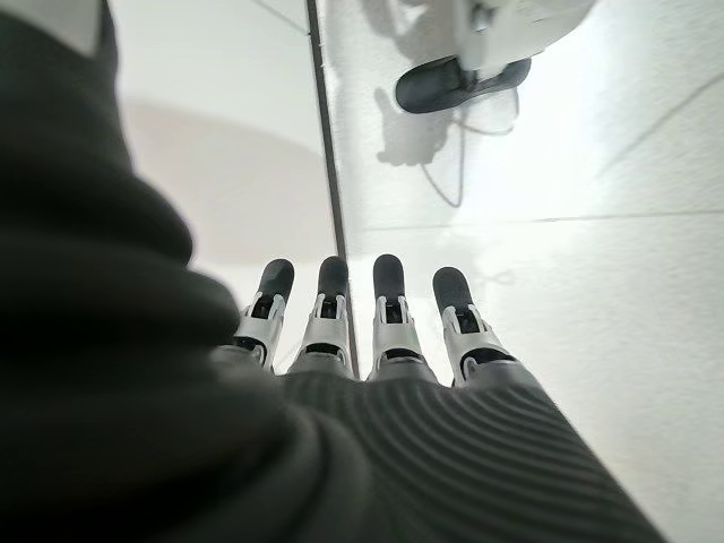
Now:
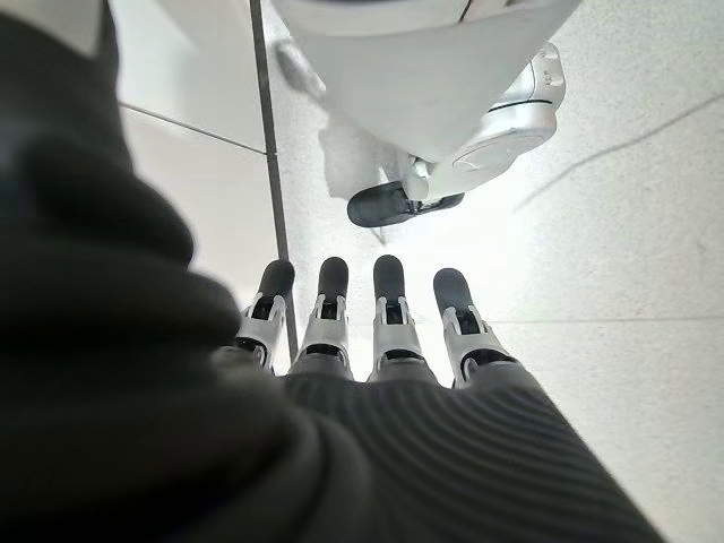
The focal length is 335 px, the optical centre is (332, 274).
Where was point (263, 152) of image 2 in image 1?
[305, 29]
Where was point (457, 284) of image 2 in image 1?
on the gripper
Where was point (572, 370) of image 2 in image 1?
[656, 269]
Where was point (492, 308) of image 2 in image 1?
[562, 200]
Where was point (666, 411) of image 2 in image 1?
out of view
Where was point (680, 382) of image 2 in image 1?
out of view
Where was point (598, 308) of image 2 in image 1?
[695, 193]
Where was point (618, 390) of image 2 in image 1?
[710, 292]
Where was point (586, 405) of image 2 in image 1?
[669, 310]
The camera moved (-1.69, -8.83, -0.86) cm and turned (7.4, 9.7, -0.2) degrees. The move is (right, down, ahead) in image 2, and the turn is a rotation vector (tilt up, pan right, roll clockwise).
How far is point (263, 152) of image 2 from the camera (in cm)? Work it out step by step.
In image 1: (305, 29)
Lens distortion: small
Without the rotation = (305, 29) rotated by (-7.4, -9.7, 0.2) degrees = (252, 84)
Parallax in y = 84 - 152 = -68 px
Pixels from centre = 84 - 274 = -190 px
Depth = (focal length * move down - pixels from centre * move ahead) / parallax = (335 * (-8.83) - (-190) * (-0.86)) / (-68) = (-2958.05 - 163.4) / (-68) = -3121.45 / (-68) = 45.9 cm
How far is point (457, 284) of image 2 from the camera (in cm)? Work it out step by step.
In image 1: it moves with the camera, so can't triangulate
Estimated depth ~ 12.1 cm
